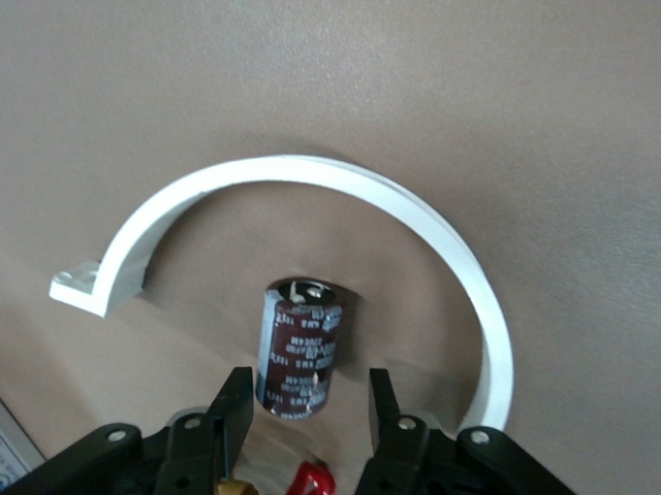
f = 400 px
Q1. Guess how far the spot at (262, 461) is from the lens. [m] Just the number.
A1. 0.194

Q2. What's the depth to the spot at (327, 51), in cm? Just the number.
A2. 13.7

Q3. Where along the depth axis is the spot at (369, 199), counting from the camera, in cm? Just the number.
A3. 12.7

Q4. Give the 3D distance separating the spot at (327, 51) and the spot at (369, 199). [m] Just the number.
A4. 0.055

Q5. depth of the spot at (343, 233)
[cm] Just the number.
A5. 15.5

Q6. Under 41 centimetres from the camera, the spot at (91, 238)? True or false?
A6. True.

